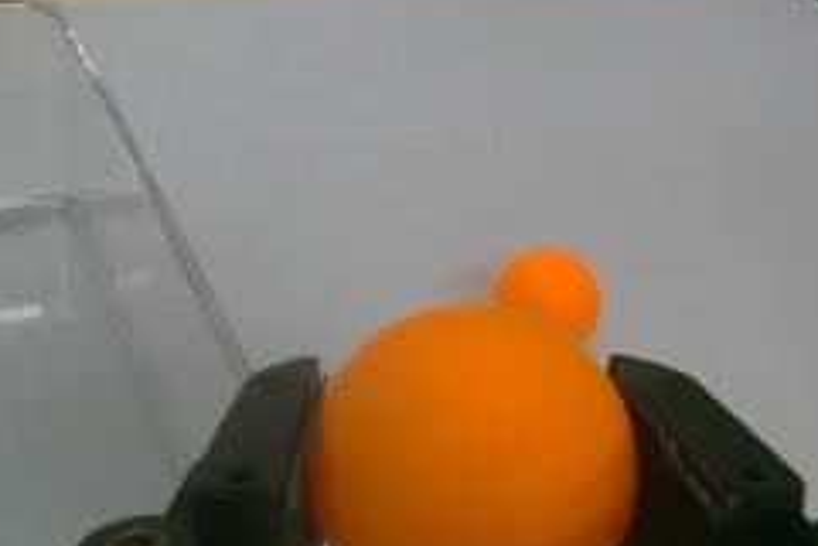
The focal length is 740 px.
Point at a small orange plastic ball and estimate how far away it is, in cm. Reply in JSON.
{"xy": [472, 469], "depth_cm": 6.9}
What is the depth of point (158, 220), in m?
0.17
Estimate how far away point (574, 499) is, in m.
0.07
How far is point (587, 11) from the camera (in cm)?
45.1
